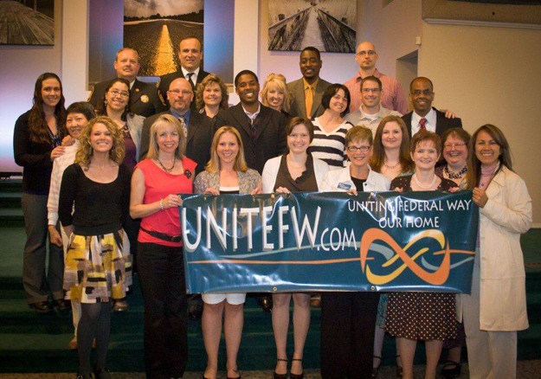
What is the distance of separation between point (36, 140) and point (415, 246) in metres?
2.88

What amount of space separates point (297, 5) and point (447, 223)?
22.0ft

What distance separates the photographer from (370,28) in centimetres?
984

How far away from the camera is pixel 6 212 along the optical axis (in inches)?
297

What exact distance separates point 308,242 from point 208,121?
1460mm

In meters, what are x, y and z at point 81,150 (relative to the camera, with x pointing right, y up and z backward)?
(-1.21, 0.25, -3.74)

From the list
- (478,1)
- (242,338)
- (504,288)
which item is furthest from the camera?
(478,1)

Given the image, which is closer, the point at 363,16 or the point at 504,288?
the point at 504,288

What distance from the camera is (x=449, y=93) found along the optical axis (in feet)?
26.1

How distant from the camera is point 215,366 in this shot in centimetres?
397

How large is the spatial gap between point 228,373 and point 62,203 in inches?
63.2

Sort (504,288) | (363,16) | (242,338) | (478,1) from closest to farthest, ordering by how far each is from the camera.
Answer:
(504,288), (242,338), (478,1), (363,16)

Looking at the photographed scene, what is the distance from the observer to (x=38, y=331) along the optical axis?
15.1ft

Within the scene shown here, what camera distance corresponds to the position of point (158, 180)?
377cm

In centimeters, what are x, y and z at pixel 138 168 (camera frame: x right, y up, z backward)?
(-86, 14, -379)

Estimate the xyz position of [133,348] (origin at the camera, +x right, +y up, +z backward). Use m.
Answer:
(-1.04, -1.21, -4.42)

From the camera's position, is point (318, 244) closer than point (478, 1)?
Yes

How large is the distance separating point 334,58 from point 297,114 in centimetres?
477

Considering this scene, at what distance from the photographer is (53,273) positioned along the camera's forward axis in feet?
15.0

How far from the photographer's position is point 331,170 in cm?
405

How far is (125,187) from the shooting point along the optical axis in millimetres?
3816

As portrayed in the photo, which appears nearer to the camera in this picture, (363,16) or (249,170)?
(249,170)

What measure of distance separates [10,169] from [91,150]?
22.1ft
